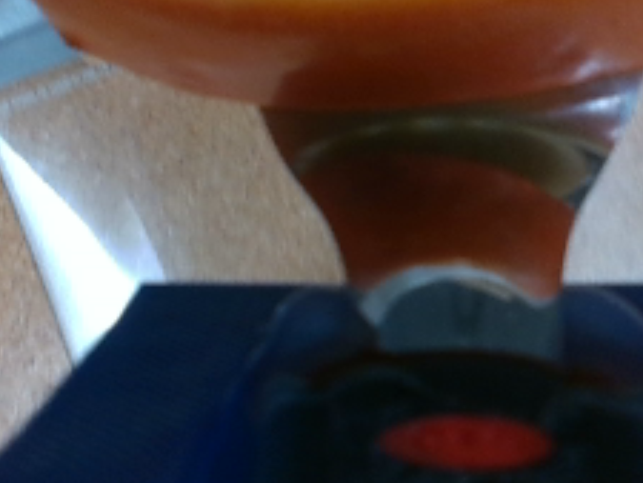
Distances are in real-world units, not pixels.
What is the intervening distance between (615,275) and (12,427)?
0.642 ft

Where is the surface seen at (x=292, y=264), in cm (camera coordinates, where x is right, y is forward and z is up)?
(-0.9, 28.0, -0.7)

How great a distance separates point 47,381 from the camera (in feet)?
0.931

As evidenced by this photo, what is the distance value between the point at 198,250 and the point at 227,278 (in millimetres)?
13

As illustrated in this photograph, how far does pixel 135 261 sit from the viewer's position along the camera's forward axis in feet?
0.931

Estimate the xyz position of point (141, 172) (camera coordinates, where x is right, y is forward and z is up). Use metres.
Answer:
(-0.058, 0.286, 0.022)

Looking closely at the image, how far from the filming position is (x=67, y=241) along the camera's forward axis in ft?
0.933

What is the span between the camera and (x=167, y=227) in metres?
0.284

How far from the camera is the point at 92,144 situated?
288 mm

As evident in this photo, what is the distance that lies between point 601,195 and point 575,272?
0.026m

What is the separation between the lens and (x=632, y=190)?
0.900ft

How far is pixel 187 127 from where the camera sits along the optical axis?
286 mm

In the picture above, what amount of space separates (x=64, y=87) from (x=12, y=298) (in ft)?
0.298

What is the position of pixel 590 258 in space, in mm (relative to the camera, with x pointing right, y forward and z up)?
(85, 274, -5)

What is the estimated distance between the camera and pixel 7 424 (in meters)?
0.284

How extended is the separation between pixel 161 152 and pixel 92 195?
26mm

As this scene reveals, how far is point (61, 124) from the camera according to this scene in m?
0.289
